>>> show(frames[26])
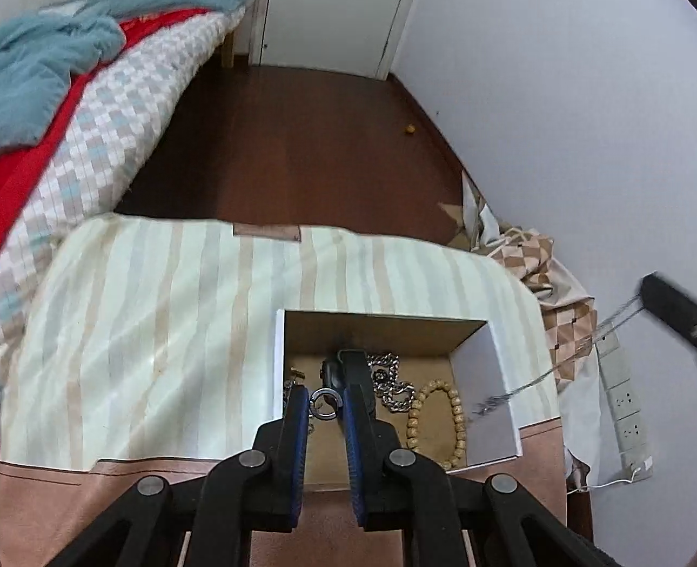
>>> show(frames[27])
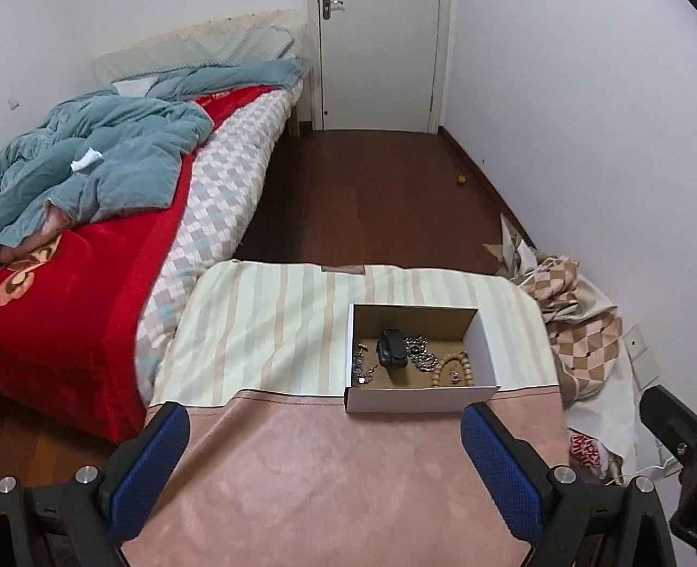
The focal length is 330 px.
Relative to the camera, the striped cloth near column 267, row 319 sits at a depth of 48.0 cm.
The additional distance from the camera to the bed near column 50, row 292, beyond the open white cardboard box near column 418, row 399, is 6.4 cm.
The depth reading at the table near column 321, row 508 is 30.4 cm.
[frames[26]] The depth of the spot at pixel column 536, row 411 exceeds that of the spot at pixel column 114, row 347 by 7.9 cm.
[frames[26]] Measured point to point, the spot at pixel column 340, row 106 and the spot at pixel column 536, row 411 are 167.9 cm apart.
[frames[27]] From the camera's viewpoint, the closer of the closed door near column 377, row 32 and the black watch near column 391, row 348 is the black watch.
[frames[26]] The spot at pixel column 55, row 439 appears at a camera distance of 16.8 cm.
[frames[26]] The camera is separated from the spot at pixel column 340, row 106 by 157.7 cm.
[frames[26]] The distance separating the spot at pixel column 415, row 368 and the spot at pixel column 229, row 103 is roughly 158.6 cm.
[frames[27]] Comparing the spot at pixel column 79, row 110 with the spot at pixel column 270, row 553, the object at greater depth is the spot at pixel column 79, row 110.
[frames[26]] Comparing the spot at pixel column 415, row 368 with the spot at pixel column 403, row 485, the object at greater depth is the spot at pixel column 415, row 368.
